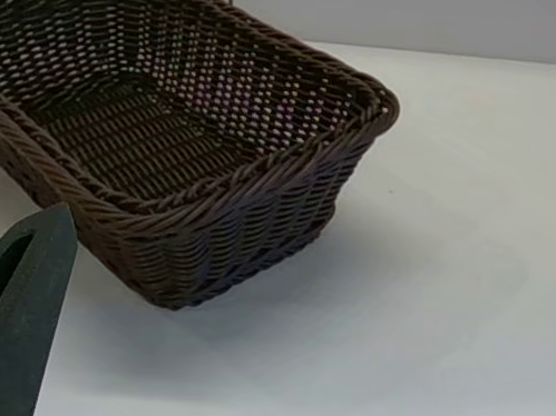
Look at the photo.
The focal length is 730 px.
(1) I want to know how far the spot at (419, 298) is from the camera.
[A] 76.4cm [B] 45.6cm
Solution: B
(2) Tell me the distance from the viewpoint to the spot at (506, 204).
[A] 128.3cm [B] 84.4cm [C] 36.6cm [D] 55.6cm
Solution: D
(3) need distance the spot at (397, 0) to the spot at (506, 204)
[A] 16.9cm [B] 6.6cm [C] 10.6cm [D] 27.0cm
Solution: D
(4) Give me the direct distance from the spot at (419, 298) to the spot at (247, 23).
[A] 22.9cm [B] 32.1cm
Solution: A
(5) Quick one: depth of the spot at (485, 405)?
[A] 369.9cm [B] 174.8cm [C] 39.0cm [D] 82.6cm
Solution: C
(6) depth check: the spot at (47, 11) vs the spot at (397, 0), which is farther
[A] the spot at (397, 0) [B] the spot at (47, 11)
Solution: A
(7) how far away is the spot at (120, 340) from the camera in this shot
[A] 12.0cm [B] 21.9cm [C] 39.7cm [D] 6.6cm
Solution: C
